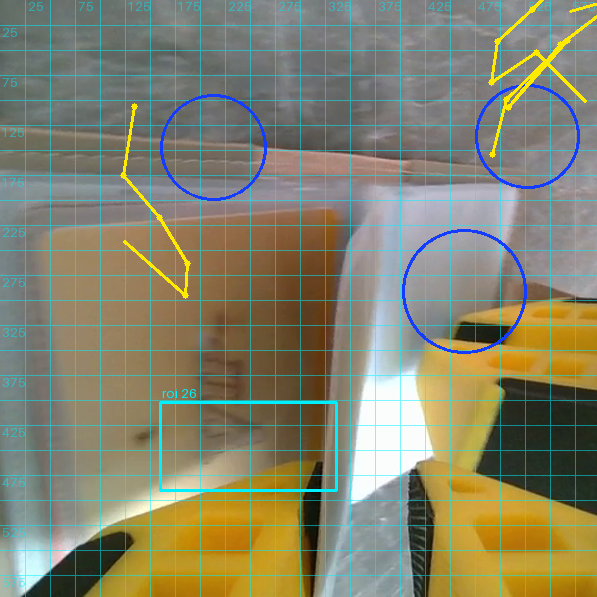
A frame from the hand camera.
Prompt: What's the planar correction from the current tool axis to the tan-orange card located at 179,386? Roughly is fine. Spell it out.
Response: Left: four centimetres; up: two centimetres

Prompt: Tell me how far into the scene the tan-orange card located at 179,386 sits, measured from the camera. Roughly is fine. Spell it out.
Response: Nine centimetres

